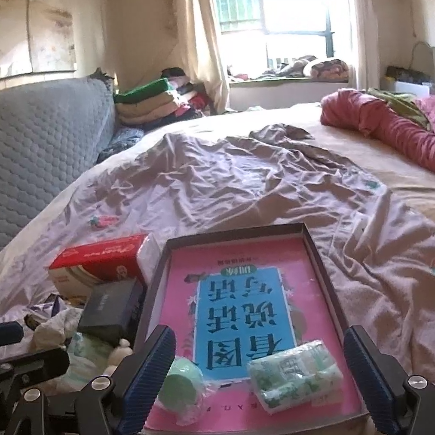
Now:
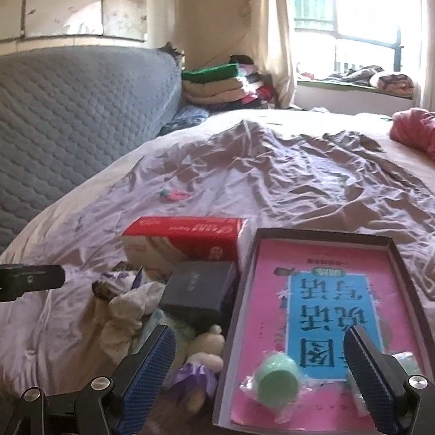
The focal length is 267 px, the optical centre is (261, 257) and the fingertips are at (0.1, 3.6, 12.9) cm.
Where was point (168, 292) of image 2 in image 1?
[84, 315]
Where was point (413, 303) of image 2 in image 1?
[327, 286]
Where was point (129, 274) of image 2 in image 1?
[52, 304]
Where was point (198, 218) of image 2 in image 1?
[108, 241]
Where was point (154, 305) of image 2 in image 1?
[73, 329]
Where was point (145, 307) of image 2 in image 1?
[65, 332]
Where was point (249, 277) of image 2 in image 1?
[160, 288]
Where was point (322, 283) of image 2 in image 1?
[231, 283]
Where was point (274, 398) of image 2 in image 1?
[171, 402]
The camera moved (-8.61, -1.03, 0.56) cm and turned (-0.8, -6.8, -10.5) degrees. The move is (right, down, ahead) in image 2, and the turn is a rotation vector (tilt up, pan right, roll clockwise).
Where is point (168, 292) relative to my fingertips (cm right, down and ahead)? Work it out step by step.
Same point in image 1: (84, 315)
Lens distortion: too large to triangulate
Depth by eye ≈ 28.3 cm
Right of the camera ≈ -10.4 cm
Down from the camera ≈ 3.9 cm
Offset = (right, down, depth) - fingertips = (-10.4, 3.9, 28.3) - (0.1, 3.6, 12.9) = (-10.5, 0.3, 15.4) cm
If I closed now, would that point be between the fingertips? no
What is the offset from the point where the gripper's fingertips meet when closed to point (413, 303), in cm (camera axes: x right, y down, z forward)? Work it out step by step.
Same point in image 1: (327, 286)
Lens distortion: too large to triangulate
Depth by eye ≈ 30.0 cm
Right of the camera ≈ 19.5 cm
Down from the camera ≈ 5.8 cm
Offset = (right, down, depth) - fingertips = (19.5, 5.8, 30.0) - (0.1, 3.6, 12.9) = (19.4, 2.2, 17.1) cm
If I closed now, would that point be between the fingertips? no
